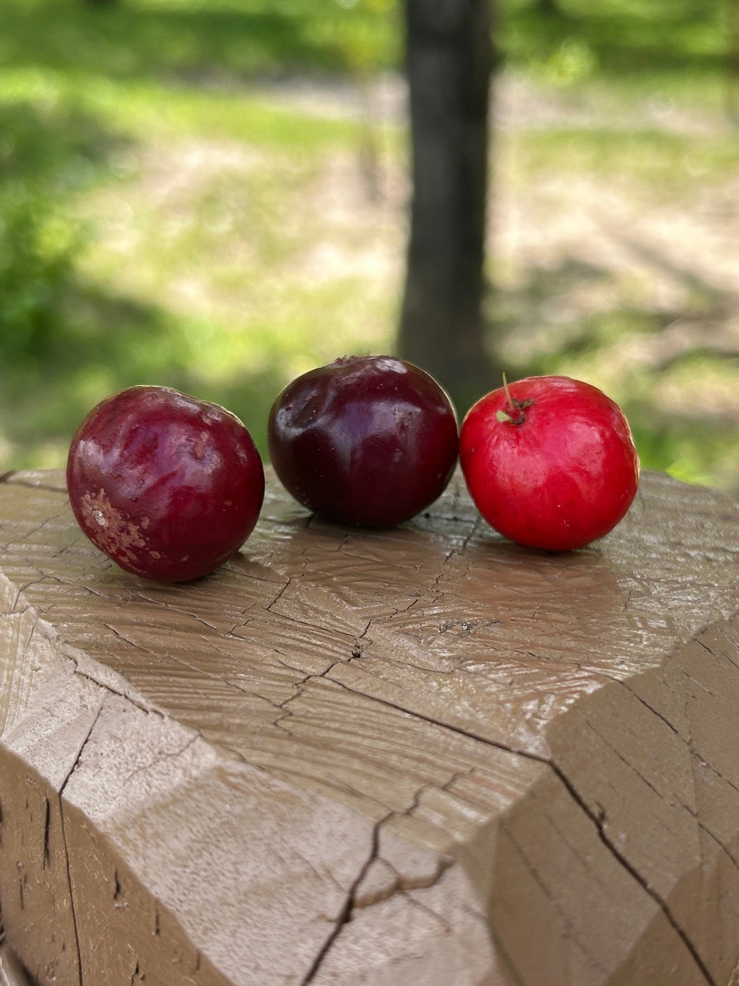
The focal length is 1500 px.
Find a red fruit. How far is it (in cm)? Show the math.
Pixel: (163, 483)
Edge pixels: (83, 422), (242, 542)
Apparent size = sqrt((242 - 83)^2 + (542 - 422)^2) = 199 px
Physical size ≈ 2.9 cm
Distance = focal length * physical size / apparent size = 1500 * 2.9 / 199 = 21.9 cm
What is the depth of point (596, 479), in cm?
22.8
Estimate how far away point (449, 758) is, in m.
0.19
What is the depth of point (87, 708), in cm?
20.5
